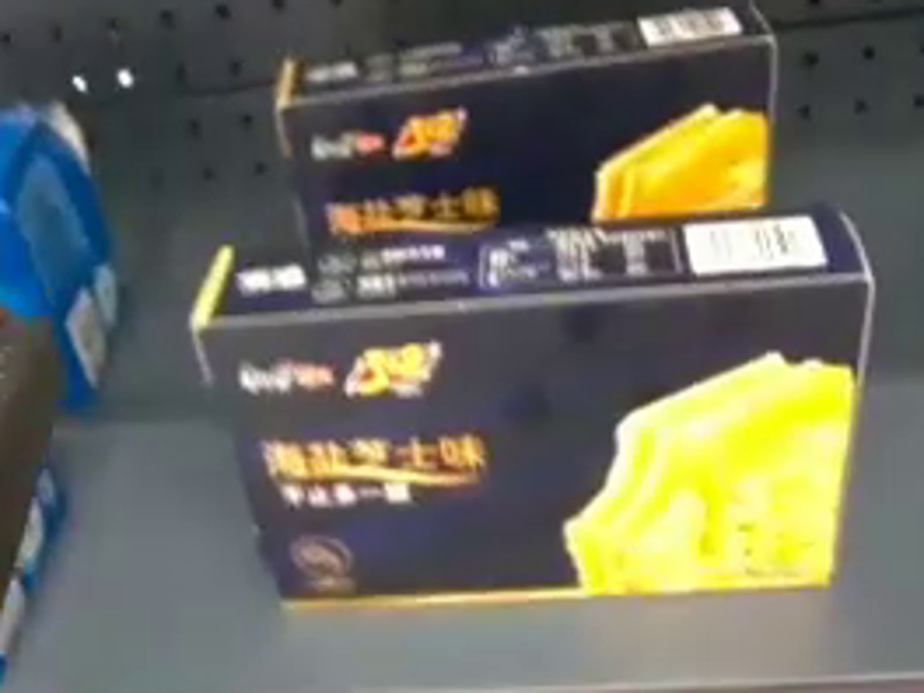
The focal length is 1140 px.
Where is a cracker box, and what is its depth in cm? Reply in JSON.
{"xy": [537, 407], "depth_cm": 29.1}
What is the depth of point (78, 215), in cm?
44.2
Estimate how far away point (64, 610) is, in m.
0.36
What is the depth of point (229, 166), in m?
0.54
